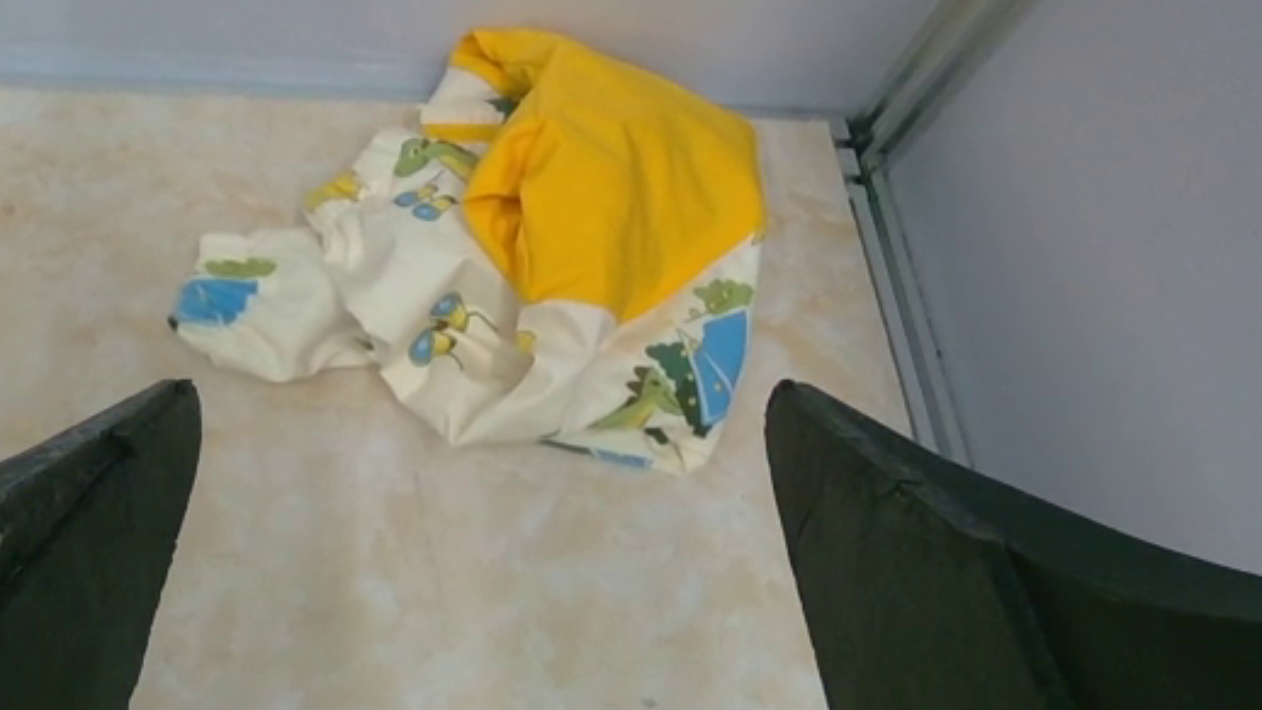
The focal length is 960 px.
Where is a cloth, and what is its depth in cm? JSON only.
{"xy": [538, 258], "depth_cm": 43.7}
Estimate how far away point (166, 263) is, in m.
0.509
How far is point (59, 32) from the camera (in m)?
0.557
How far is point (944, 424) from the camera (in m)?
0.544
